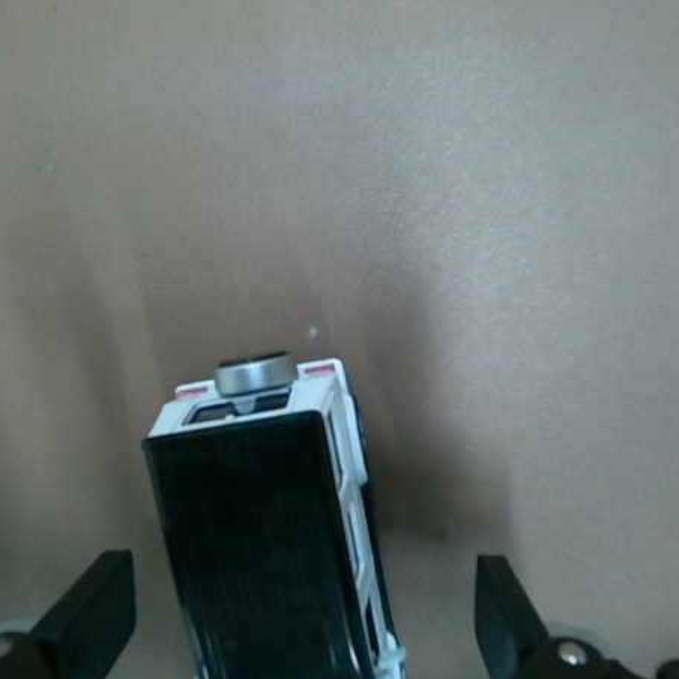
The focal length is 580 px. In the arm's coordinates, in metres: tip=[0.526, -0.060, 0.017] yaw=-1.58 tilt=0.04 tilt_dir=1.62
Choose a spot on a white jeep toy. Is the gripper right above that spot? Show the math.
White jeep toy: pixel (268, 544)
Where the gripper would land: (310, 569)
Gap right in the picture ≈ -0.005 m
Gap up in the picture ≈ 0.023 m
Picture right, in the arm's axes = (cos(yaw), sin(yaw)) = (cos(-1.58), sin(-1.58)) = (-0.009, -1.000)
Picture up, in the arm's axes = (-sin(yaw), cos(yaw)) = (1.000, -0.009)
Move = gap right × picture right + gap up × picture up = -0.005 × (-0.009, -1.000) + 0.023 × (1.000, -0.009) = (0.023, 0.005) m
Goal = tip + move = (0.526, -0.060) + (0.023, 0.005) = (0.549, -0.055) m
Length of the move = √(0.023² + 0.005²) = 0.024 m
Lined up (within 0.02 m)? 0.024 ≥ 0.02, so no
